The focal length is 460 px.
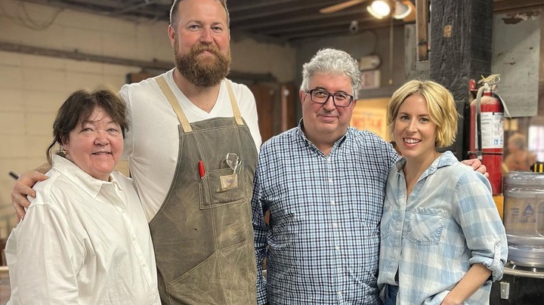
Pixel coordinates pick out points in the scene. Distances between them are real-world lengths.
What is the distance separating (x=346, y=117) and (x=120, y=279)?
3.36ft

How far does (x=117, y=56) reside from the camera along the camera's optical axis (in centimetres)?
641

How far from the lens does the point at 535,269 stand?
2.40m

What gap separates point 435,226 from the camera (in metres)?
1.62

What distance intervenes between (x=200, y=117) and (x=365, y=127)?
232 inches

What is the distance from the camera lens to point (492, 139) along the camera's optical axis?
2.27 m

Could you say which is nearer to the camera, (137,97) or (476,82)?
(137,97)

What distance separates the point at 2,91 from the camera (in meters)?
5.30

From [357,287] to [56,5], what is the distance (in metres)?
5.33

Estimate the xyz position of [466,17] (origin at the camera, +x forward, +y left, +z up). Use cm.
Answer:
(239, -100, 69)

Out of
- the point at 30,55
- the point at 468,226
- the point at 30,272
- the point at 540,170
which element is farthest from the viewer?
the point at 30,55

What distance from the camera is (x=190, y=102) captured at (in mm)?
1762

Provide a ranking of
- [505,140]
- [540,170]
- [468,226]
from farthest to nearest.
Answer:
[505,140] > [540,170] > [468,226]

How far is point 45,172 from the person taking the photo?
1.56 m

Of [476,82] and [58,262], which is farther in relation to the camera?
[476,82]

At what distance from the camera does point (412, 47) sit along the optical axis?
305cm

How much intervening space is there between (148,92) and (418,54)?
1.67 metres

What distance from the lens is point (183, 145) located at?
169 centimetres

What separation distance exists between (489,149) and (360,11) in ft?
15.4

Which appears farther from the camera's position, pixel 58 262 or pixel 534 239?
pixel 534 239

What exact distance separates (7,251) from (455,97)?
2146 millimetres

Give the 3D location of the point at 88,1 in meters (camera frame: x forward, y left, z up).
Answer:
(5.60, 2.23, 1.84)

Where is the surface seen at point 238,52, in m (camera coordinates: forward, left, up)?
(8.04, 0.59, 1.74)
